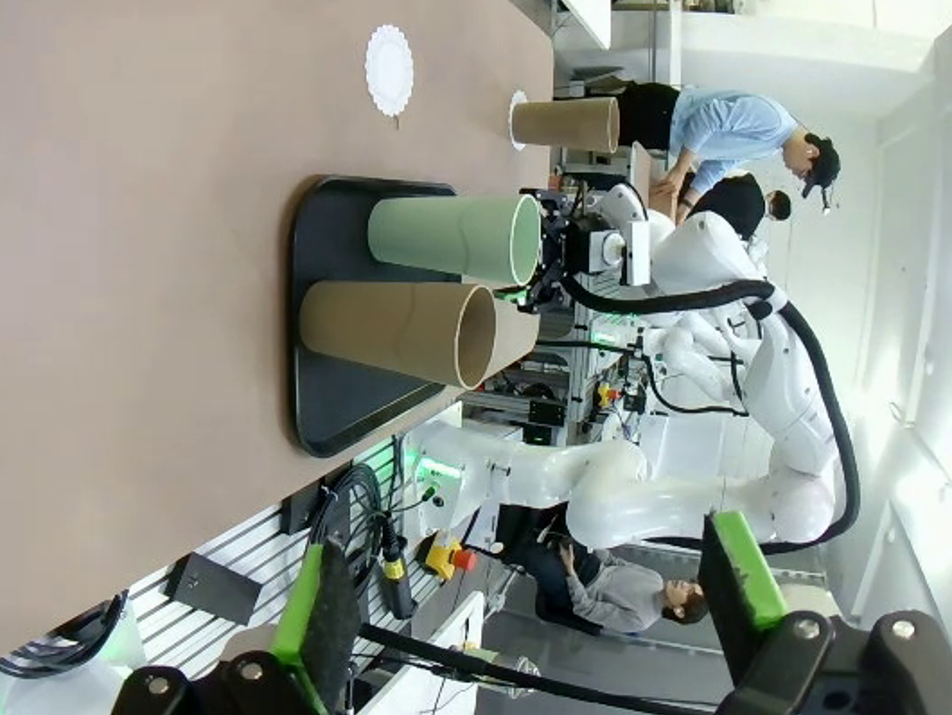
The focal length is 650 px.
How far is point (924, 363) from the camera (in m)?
3.58
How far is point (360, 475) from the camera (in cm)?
94.7
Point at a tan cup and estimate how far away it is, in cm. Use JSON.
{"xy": [430, 331], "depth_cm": 49.8}
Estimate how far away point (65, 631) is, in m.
0.45
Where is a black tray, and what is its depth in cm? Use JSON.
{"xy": [342, 399], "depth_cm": 63.9}
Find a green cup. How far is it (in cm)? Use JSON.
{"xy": [480, 238], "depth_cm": 58.4}
